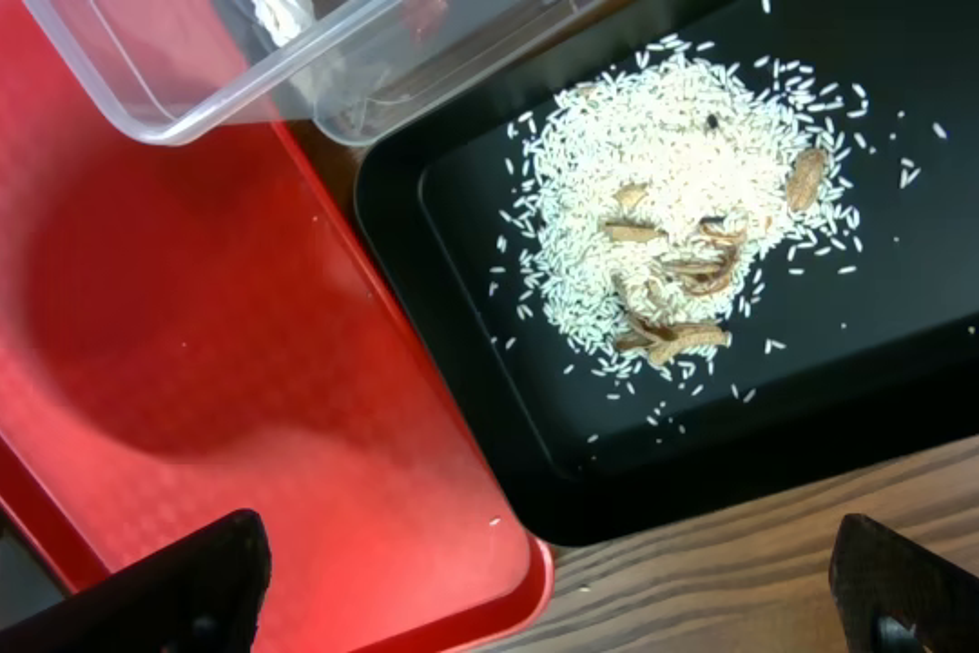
The black tray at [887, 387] sits 208mm from the gripper's fingertips.
